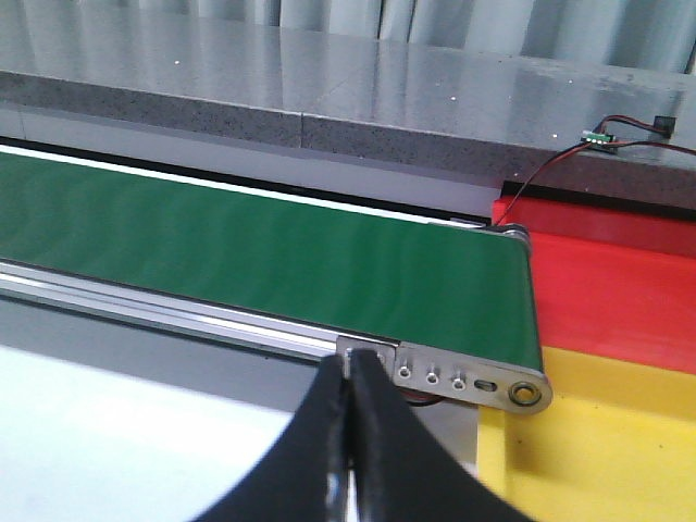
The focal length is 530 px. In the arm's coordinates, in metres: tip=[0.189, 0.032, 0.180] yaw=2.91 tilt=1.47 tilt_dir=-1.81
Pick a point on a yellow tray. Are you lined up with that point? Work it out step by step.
Yellow tray: pixel (610, 451)
Going straight down, the gripper lands: below the image
Error right in the image ≈ 0.163 m
Error up in the image ≈ 0.145 m
Image right, in the arm's axes = (cos(yaw), sin(yaw)) = (cos(2.91), sin(2.91)) = (-0.973, 0.230)
Image up, in the arm's axes = (-sin(yaw), cos(yaw)) = (-0.230, -0.973)
Move = error right · image right + error up · image up = 0.163 · (-0.973, 0.230) + 0.145 · (-0.230, -0.973) = (-0.192, -0.104) m
Goal = tip + move = (0.189, 0.032) + (-0.192, -0.104) = (-0.003, -0.072) m
Distance to move = √((-0.192)² + (-0.104)²) = 0.218 m
Lined up (within 0.02 m)? 0.218 ≥ 0.02, so no
